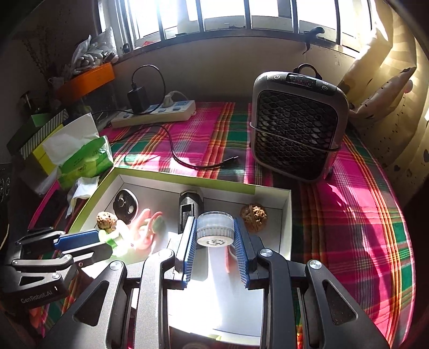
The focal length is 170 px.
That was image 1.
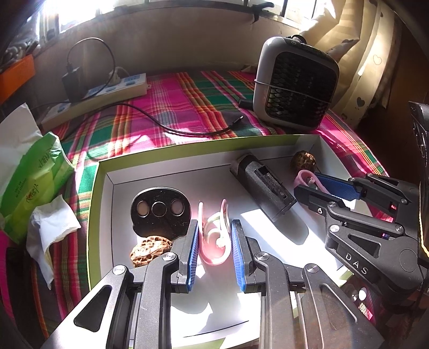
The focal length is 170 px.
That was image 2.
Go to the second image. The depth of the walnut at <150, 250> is 3.6in.
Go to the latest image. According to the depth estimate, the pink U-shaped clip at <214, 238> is 4.4in from the camera.
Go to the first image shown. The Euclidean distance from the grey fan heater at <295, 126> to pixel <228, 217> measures 4.9in.
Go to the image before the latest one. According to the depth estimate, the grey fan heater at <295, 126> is 6.2in from the camera.
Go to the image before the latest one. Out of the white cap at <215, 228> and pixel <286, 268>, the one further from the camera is the white cap at <215, 228>.
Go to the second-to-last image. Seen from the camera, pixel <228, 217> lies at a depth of 4.4in.
